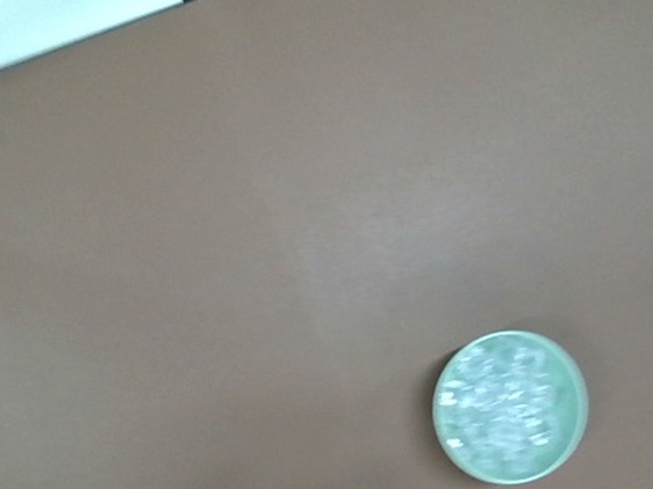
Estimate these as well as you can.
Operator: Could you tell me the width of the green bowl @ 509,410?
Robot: 5.4 in
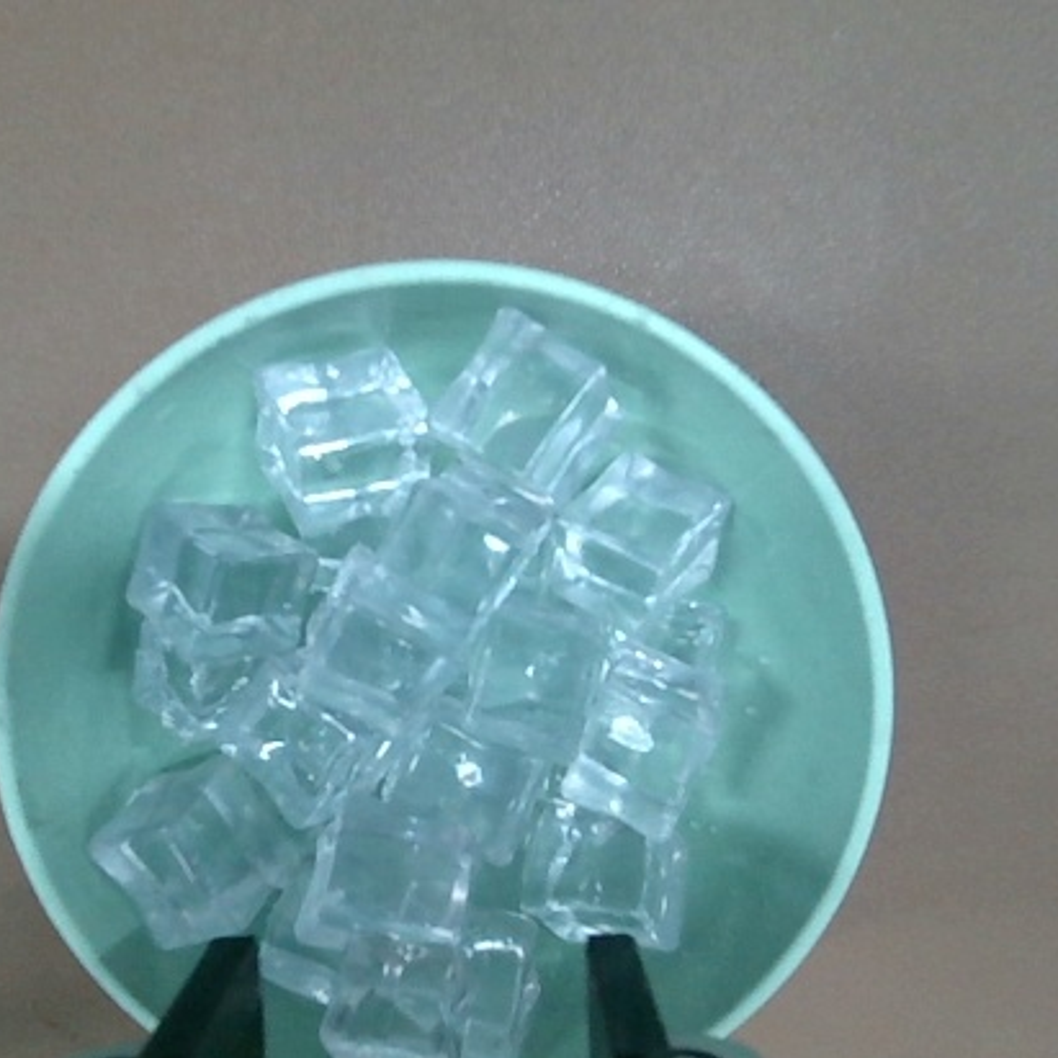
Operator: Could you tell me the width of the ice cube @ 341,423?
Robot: 1.0 in
